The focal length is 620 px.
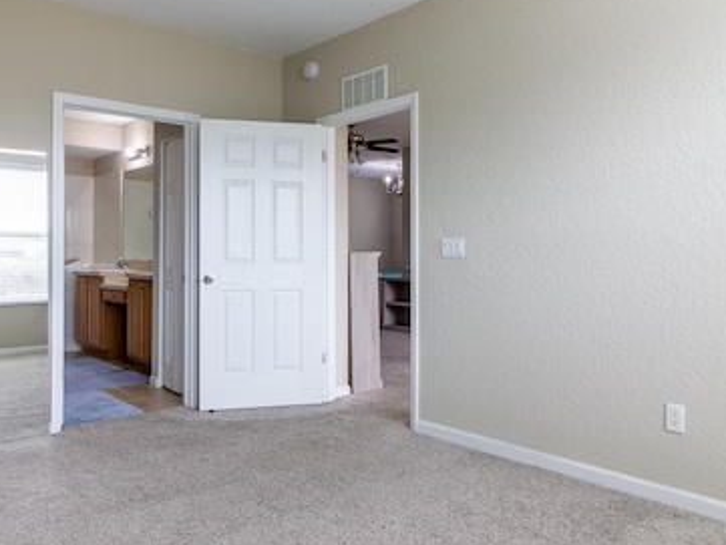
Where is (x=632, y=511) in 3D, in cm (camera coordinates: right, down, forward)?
(112, 100, 255)

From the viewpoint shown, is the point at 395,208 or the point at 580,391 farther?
the point at 395,208

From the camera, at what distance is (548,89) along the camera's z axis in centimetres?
313

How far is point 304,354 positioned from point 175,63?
2.22 meters

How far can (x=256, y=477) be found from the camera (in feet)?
9.52

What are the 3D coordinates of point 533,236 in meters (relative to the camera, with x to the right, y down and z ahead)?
(0.87, -0.18, 3.18)

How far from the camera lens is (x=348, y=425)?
12.7 feet

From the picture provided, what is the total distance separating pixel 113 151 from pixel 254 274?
11.6 feet

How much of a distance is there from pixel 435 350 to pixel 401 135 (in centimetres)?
434

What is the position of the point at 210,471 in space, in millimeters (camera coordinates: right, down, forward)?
(-756, 988, 2991)

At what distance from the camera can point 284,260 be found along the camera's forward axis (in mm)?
4372

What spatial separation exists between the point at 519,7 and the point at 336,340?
2.57m

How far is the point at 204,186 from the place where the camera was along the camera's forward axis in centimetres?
424

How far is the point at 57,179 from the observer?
12.2 feet

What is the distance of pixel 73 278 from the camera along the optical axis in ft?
19.3

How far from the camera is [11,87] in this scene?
11.7 feet

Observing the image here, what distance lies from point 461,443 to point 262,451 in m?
1.13

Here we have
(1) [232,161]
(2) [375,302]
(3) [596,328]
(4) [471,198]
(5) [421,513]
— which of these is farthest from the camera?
(2) [375,302]

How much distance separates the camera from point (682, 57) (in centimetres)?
266

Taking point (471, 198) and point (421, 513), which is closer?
point (421, 513)

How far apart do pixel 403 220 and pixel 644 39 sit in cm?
761

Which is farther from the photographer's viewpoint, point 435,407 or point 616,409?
point 435,407

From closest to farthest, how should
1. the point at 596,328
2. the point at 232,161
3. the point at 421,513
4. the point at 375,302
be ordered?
the point at 421,513, the point at 596,328, the point at 232,161, the point at 375,302
